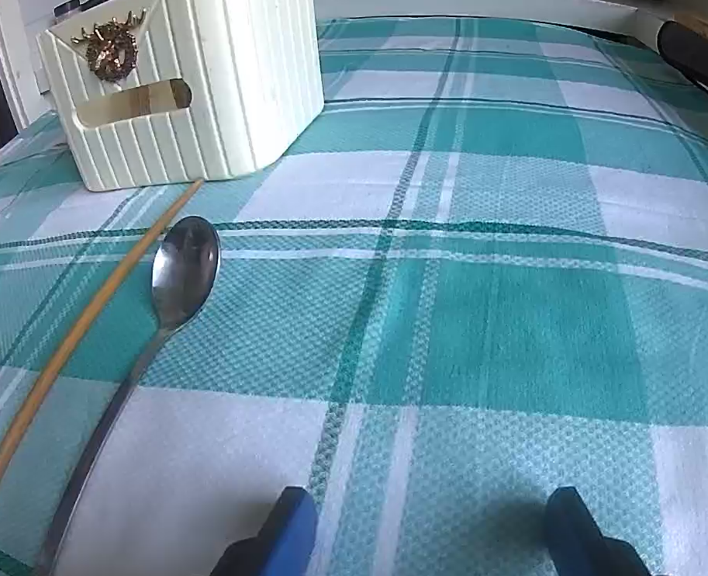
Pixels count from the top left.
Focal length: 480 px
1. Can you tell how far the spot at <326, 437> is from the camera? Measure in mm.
135 millimetres.
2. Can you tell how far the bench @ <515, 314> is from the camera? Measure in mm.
161 millimetres.
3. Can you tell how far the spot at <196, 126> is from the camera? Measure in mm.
248 millimetres.
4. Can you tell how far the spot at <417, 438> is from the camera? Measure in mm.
130 millimetres.
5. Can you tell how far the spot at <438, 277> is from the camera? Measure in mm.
181 millimetres.
